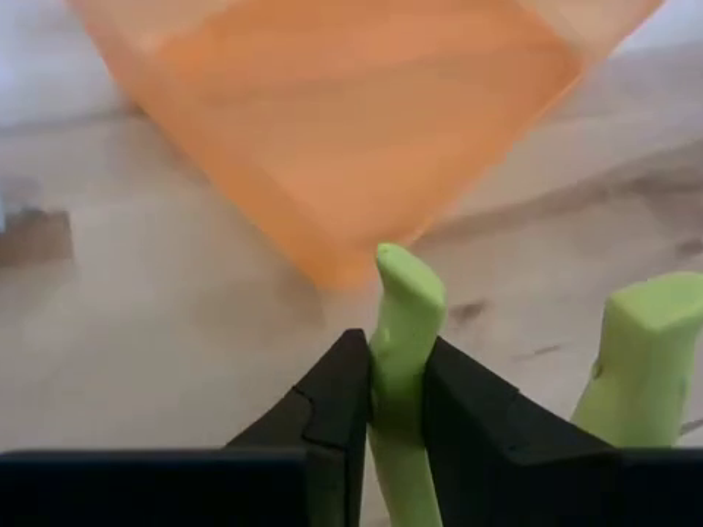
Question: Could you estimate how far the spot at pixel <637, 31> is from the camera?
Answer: ~14.5 inches

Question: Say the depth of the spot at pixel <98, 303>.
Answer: ~8.5 inches

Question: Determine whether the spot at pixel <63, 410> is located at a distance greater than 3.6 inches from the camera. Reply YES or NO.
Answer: YES

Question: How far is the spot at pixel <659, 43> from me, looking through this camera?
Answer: ~14.4 inches

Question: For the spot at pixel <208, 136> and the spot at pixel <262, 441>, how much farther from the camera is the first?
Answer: ~7.8 inches

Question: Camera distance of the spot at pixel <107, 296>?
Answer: ~8.6 inches

